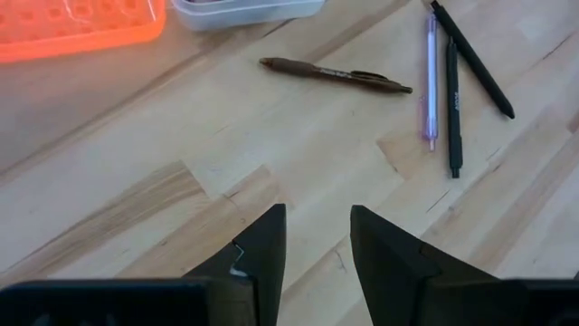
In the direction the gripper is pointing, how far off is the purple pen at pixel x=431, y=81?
202 millimeters.
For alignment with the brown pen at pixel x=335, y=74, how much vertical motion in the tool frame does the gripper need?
42 millimeters up.
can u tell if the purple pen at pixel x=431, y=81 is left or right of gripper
Right.
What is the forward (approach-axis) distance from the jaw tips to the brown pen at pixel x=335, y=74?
181 millimeters.
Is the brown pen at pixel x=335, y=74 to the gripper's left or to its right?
Right.
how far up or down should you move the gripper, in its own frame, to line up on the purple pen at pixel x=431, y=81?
35 millimeters up.
